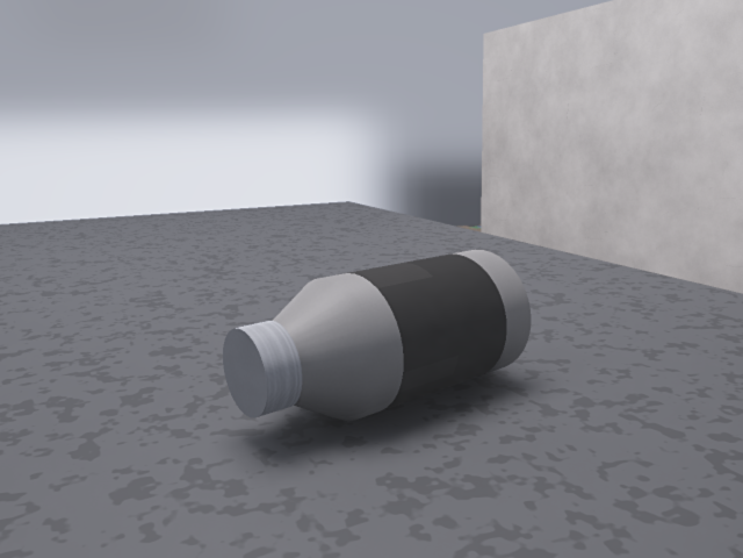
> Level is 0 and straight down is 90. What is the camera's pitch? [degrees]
12 deg
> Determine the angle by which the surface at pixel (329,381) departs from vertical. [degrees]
10 deg
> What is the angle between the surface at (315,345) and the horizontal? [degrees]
63 deg
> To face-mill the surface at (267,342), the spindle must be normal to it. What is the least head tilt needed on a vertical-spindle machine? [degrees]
37 deg
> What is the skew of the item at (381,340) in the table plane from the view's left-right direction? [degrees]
39 deg
